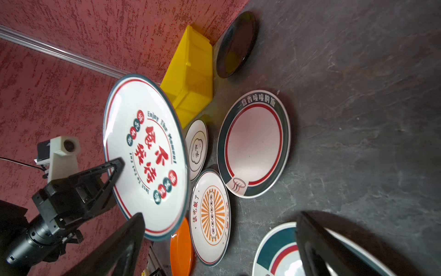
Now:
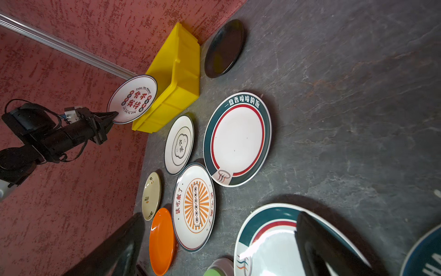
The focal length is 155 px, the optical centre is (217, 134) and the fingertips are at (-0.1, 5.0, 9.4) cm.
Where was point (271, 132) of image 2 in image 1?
[290, 135]
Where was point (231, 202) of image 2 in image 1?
[247, 215]
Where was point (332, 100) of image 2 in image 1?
[369, 90]
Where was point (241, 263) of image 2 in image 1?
out of view
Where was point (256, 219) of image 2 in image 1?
[277, 239]
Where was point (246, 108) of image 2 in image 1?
[261, 108]
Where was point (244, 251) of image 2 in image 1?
[264, 275]
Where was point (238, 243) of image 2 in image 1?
[256, 264]
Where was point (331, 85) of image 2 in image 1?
[367, 70]
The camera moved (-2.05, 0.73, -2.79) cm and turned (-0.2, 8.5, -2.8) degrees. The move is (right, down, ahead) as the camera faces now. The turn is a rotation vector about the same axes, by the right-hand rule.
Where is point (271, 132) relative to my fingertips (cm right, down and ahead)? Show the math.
In image 1: (290, 135)
Lens distortion: small
With the camera's turn undone = (290, 135) rotated by (0.2, -8.5, 2.8) degrees = (263, 137)
Shift in x = 263 − 271 = -8 px, too small to triangulate
Depth by eye ≈ 25.0 cm
Right of the camera = (x − centre x) × depth ÷ focal length = (271 − 217) × 25.0 ÷ 155 = 8.7 cm
Down from the camera = (y − centre y) × depth ÷ focal length = (132 − 134) × 25.0 ÷ 155 = -0.3 cm
Offset = (right, down, depth) − fingertips = (8.7, -0.3, 25.0) − (-0.1, 5.0, 9.4) = (8.8, -5.3, 15.6) cm
Between the fingers? no
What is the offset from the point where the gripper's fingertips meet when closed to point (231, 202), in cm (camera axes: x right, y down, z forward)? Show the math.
In image 1: (247, 215)
Lens distortion: small, but non-square pixels can throw off triangulation
Depth by eye ≈ 30.5 cm
Right of the camera ≈ 2.6 cm
Down from the camera ≈ 12.7 cm
Offset = (right, down, depth) − fingertips = (2.6, 12.7, 30.5) − (-0.1, 5.0, 9.4) = (2.7, 7.7, 21.1) cm
Between the fingers? no
